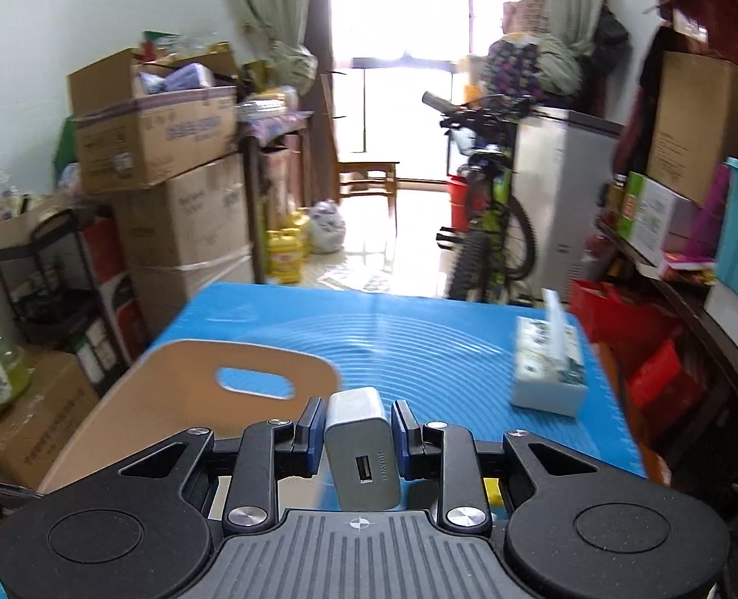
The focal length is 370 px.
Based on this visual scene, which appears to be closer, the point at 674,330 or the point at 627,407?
the point at 627,407

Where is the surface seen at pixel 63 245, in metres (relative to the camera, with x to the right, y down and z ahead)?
(-0.934, -0.186, 0.851)

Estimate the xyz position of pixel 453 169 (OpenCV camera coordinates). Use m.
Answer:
(0.729, -1.133, 3.026)

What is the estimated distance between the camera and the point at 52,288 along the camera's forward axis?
0.79m

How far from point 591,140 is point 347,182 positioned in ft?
5.00

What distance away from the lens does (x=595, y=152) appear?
3.743 feet

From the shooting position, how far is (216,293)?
64.1 cm

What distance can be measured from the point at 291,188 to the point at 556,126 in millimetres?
1291

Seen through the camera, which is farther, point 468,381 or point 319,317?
point 319,317

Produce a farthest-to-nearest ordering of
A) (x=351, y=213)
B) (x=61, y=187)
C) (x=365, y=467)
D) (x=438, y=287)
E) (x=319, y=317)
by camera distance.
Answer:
(x=351, y=213) > (x=438, y=287) > (x=61, y=187) > (x=319, y=317) > (x=365, y=467)

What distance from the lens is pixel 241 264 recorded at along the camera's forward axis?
1.28 meters

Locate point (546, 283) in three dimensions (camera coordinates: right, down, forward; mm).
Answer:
(766, -79, 1481)

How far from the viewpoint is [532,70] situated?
5.051 ft

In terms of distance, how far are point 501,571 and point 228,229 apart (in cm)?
124.7

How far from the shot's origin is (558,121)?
3.925 feet

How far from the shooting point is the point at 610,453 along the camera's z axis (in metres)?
0.34

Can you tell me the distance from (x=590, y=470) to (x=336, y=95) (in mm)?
2551

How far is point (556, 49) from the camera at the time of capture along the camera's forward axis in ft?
4.46

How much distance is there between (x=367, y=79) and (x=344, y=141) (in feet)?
1.90

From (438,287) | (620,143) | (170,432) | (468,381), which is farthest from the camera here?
(438,287)

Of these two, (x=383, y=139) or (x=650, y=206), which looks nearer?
(x=650, y=206)

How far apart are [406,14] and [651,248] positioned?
8.837 ft

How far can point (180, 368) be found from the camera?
0.34 meters
